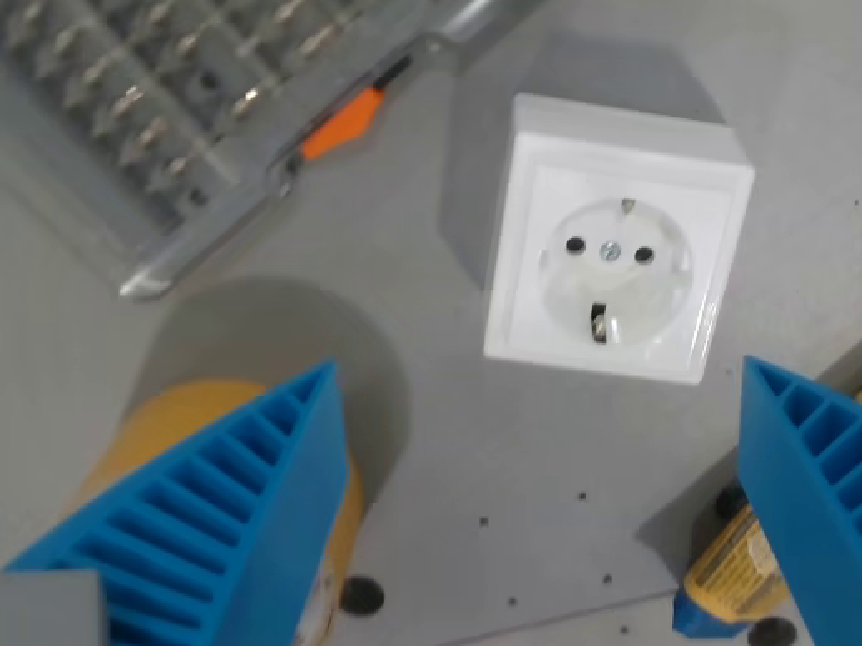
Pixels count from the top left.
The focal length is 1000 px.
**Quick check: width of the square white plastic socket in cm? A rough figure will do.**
6 centimeters

